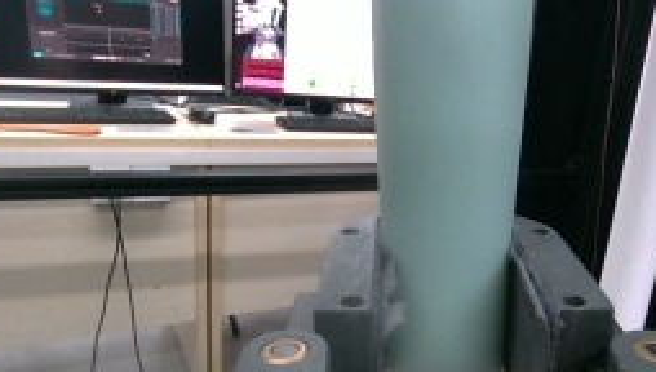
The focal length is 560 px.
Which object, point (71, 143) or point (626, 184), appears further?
point (71, 143)

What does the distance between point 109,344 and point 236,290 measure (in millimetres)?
652

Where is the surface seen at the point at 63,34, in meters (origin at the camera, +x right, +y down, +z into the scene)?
(-0.722, -0.412, 1.661)

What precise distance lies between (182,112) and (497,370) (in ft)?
5.88

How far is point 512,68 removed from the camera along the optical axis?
8.2 cm

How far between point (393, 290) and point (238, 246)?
1.55 metres

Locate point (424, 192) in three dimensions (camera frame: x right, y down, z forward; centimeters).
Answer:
(1.5, 0.1, 8.7)

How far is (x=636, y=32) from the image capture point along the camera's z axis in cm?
133.4

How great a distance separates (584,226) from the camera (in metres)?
1.49

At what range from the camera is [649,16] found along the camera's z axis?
1329mm

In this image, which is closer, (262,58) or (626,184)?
(626,184)

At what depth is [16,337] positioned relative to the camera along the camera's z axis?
4.761 feet

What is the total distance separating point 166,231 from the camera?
1.52 metres

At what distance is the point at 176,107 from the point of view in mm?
1872

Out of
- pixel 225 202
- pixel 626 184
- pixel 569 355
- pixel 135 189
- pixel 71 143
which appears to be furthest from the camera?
pixel 225 202

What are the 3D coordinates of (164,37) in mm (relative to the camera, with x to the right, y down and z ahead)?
(-475, -434, 1746)

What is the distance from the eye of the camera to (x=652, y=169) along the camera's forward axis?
0.19m

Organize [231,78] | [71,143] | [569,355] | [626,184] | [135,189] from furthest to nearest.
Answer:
[231,78], [71,143], [135,189], [626,184], [569,355]

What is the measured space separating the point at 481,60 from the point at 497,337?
4.4 centimetres

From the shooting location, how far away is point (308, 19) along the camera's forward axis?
1852 millimetres

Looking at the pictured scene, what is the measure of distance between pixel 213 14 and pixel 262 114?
0.34 m
